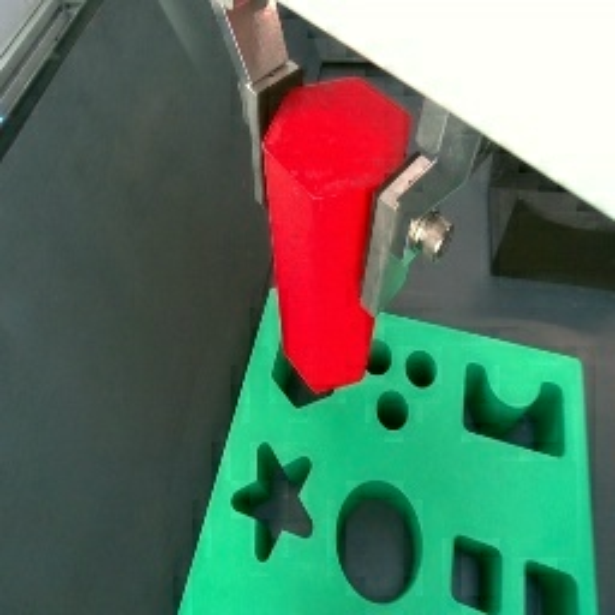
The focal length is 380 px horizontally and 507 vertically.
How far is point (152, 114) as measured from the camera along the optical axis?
31.9 cm

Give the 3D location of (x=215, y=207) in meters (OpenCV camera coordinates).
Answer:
(-0.078, -0.070, 0.343)

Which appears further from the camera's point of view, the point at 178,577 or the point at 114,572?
the point at 178,577

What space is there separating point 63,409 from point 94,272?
0.242ft

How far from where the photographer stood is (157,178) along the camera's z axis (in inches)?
12.27

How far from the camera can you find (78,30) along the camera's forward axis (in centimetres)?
30.4

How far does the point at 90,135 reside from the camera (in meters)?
0.28

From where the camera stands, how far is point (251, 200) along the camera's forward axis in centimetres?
37.2

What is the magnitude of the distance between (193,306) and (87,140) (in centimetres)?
12.2

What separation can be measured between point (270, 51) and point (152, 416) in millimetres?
216

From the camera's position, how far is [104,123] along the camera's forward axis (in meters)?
0.29

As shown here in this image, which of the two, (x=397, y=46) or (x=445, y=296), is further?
(x=445, y=296)

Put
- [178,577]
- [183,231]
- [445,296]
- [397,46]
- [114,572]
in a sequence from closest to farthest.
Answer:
[397,46]
[114,572]
[178,577]
[183,231]
[445,296]

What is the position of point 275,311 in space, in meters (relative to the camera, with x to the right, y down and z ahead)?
(-0.020, 0.001, 0.303)

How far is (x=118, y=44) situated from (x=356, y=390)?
28.7 cm

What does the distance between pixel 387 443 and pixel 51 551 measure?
214 millimetres

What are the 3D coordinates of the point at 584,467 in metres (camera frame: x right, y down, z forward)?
(0.176, 0.073, 0.230)

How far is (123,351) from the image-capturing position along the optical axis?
0.27 m

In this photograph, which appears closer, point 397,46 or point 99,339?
point 397,46

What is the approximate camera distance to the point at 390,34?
7.7 cm

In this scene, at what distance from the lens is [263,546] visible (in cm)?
25.3

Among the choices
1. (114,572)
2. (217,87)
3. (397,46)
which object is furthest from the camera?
(217,87)

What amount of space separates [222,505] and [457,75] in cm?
23.7
